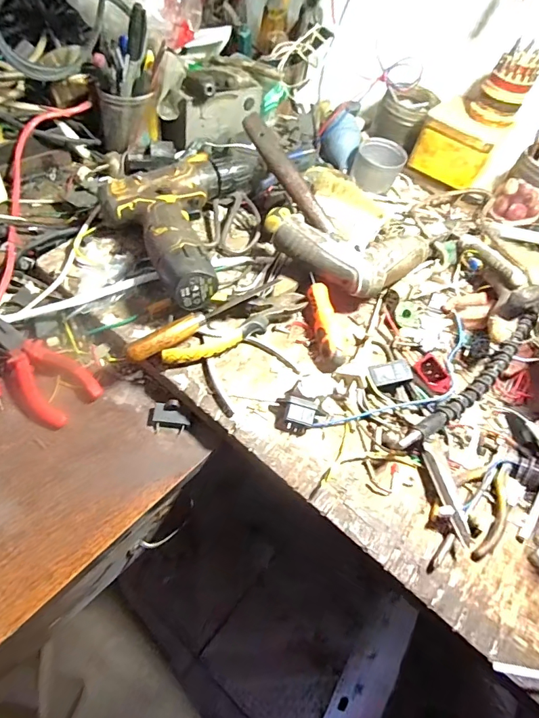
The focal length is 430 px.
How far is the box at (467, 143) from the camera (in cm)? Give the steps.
Endpoints: (479, 102), (440, 184)
Actual span ≈ 12.5 cm
Span in the image = √((479 − 440)² + (184 − 102)²) = 91 px
Distance = focal length × actual span ÷ span in the image = 430 × 12.5 ÷ 91 = 59.1 cm
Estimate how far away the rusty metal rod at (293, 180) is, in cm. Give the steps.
Endpoints: (249, 115), (323, 232)
Actual span ≈ 16.3 cm
Span in the image = √((323 − 249)² + (232 − 115)²) = 138 px
Distance = focal length × actual span ÷ span in the image = 430 × 16.3 ÷ 138 = 50.8 cm
